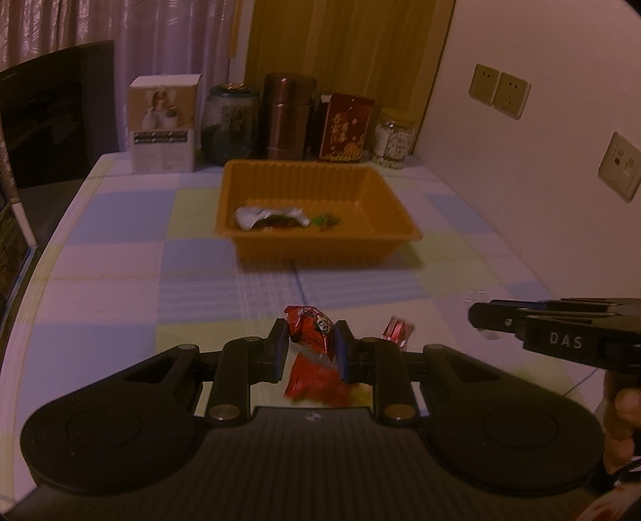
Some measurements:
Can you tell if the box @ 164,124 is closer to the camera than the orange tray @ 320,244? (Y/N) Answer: N.
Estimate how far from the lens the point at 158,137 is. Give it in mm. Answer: About 482 millimetres.
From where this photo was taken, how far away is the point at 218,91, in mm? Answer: About 503 millimetres.
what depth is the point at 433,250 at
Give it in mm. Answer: About 486 millimetres.
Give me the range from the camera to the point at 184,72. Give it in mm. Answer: About 1136 millimetres.
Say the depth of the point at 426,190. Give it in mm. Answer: About 665 millimetres.
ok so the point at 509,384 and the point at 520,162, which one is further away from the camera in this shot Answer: The point at 520,162.
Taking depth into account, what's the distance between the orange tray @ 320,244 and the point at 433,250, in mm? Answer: About 223 millimetres.
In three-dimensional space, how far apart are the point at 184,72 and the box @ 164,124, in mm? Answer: About 971 millimetres.
